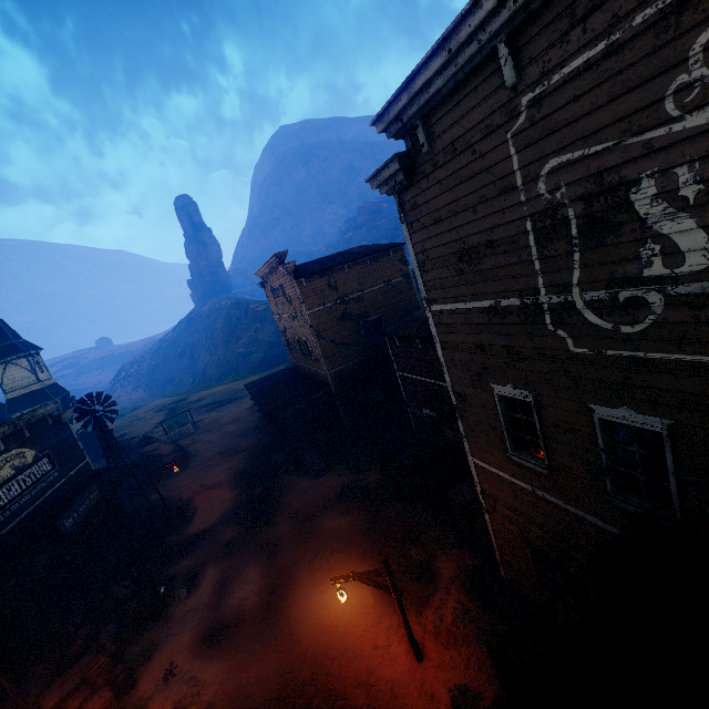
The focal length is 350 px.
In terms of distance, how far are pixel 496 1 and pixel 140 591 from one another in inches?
805

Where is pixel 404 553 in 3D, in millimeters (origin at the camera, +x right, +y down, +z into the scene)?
(1887, 7446, 13273)

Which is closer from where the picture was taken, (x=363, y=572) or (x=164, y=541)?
(x=363, y=572)

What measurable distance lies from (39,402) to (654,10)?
165 feet

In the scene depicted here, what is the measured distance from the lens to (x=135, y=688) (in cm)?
1158

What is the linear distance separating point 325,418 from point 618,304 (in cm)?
2000

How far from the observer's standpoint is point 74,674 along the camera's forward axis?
11820mm

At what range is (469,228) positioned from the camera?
619 cm

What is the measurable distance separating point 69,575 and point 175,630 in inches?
299

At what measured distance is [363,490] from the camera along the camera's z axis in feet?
59.0

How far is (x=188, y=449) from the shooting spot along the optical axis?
33.1m

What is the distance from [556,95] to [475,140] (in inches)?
52.0

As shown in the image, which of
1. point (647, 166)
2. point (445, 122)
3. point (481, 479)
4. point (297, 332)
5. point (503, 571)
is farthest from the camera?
point (297, 332)

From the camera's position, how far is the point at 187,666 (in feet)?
38.4

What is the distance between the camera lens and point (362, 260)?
22.8 m

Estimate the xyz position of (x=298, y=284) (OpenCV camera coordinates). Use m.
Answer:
(-3.36, -4.23, 21.30)

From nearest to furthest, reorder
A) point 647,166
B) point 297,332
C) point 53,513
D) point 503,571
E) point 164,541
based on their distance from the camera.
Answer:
point 647,166, point 503,571, point 53,513, point 164,541, point 297,332

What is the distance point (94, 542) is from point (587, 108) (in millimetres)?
25970

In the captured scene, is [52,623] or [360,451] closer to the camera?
[52,623]

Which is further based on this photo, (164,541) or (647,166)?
(164,541)

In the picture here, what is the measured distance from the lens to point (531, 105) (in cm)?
450

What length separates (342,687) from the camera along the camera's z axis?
379 inches

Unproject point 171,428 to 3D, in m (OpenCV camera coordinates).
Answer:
(-19.52, 7.84, 37.75)
